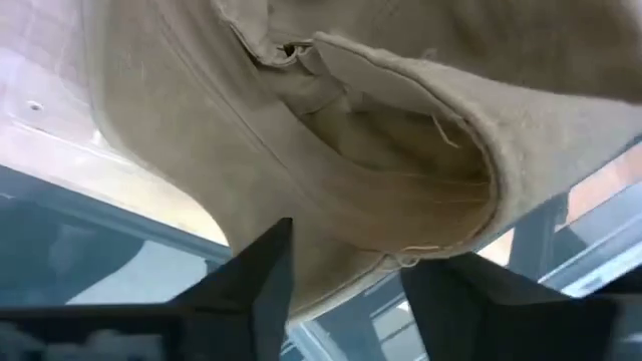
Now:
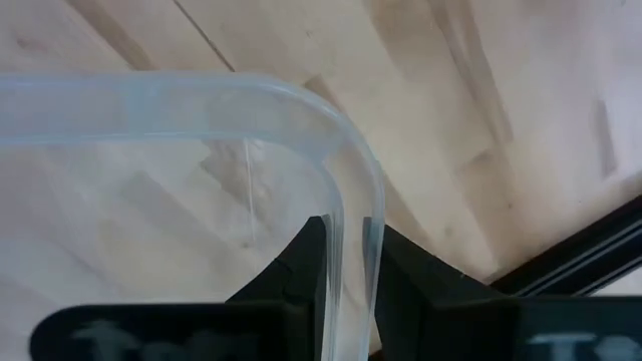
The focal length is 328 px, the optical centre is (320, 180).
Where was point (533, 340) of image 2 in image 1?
on the gripper
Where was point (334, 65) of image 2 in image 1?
out of view
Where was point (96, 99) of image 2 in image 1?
out of view
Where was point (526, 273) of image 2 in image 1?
out of view
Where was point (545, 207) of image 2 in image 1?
out of view
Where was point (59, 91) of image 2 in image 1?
out of view
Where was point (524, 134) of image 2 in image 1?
out of view
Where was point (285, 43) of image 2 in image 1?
out of view
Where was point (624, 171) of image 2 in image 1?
out of view
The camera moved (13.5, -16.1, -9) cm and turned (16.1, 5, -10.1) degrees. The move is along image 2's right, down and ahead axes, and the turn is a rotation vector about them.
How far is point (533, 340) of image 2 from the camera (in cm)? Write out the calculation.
Match in image 1: it moves with the camera, so can't triangulate
Estimated depth ~ 3.5 cm
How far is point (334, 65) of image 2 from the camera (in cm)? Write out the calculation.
Match in image 1: out of view, so can't triangulate
Estimated depth ~ 20.6 cm
